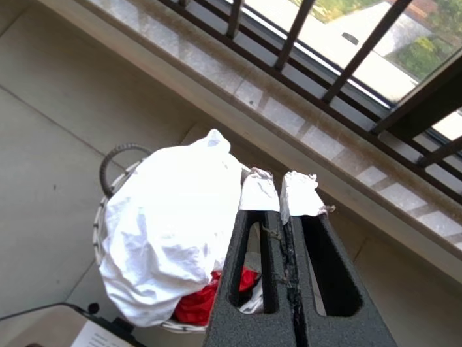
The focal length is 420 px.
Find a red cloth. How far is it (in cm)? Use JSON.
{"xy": [195, 306], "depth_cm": 73.1}
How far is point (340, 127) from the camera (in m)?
0.825
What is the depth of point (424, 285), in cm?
103.7
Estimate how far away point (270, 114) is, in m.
0.817
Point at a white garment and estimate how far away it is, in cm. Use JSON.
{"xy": [171, 210], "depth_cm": 72.5}
